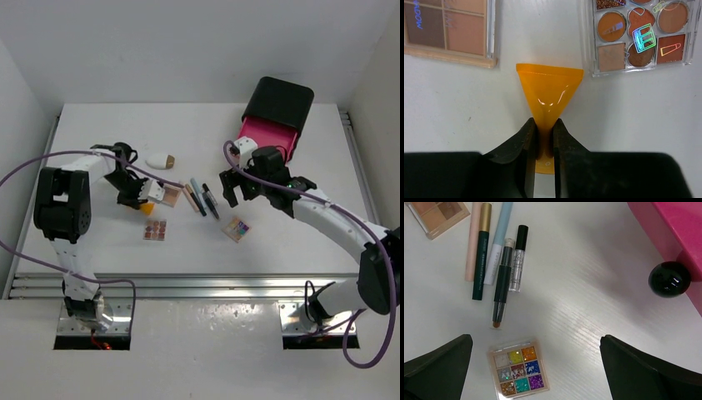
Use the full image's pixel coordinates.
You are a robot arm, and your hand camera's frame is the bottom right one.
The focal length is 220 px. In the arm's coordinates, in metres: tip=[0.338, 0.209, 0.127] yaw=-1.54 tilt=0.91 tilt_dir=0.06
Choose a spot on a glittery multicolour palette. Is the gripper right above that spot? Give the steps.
Glittery multicolour palette: pixel (519, 371)
Going straight down, the gripper lands at: (540, 330)
Gap right in the image ≈ -0.029 m
Gap up in the image ≈ -0.055 m
Image right, in the arm's axes = (cos(yaw), sin(yaw)) = (cos(-1.54), sin(-1.54)) = (0.031, -1.000)
Image up, in the arm's axes = (-sin(yaw), cos(yaw)) = (1.000, 0.031)
Move = gap right · image right + gap up · image up = -0.029 · (0.031, -1.000) + (-0.055) · (1.000, 0.031) = (-0.056, 0.027) m
Target = tip + move = (0.338, 0.209) + (-0.056, 0.027) = (0.282, 0.236) m
Length of the move = √((-0.056)² + 0.027²) = 0.062 m
Lined up (within 0.02 m)? 0.062 ≥ 0.02, so no
